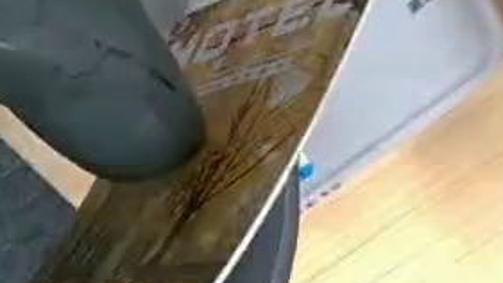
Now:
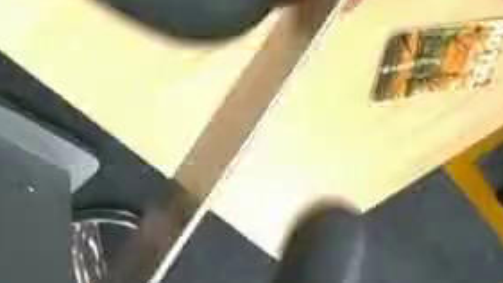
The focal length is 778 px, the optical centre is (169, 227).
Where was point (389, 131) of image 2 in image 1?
out of view
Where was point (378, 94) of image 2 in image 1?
out of view
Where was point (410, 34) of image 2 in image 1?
out of view
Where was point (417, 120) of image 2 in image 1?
out of view
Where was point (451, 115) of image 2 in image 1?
out of view
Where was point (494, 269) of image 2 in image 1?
out of view
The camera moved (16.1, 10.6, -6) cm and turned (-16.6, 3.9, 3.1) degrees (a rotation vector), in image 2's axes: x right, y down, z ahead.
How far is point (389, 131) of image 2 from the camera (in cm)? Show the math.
Match in image 1: out of view, so can't triangulate
Estimated depth ≈ 51.8 cm
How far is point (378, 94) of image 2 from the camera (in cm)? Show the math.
Match in image 1: out of view, so can't triangulate
Estimated depth ≈ 48.7 cm
